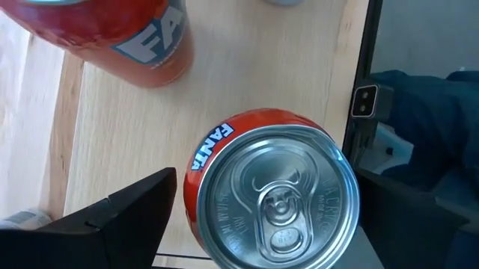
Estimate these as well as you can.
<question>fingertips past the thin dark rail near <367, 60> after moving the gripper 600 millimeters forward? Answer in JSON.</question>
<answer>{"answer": true}</answer>
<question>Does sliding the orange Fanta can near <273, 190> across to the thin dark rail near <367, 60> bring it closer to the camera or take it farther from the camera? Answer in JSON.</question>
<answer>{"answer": "farther"}</answer>
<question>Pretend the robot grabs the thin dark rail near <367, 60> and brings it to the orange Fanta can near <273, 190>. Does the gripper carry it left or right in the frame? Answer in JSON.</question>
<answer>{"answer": "left"}</answer>
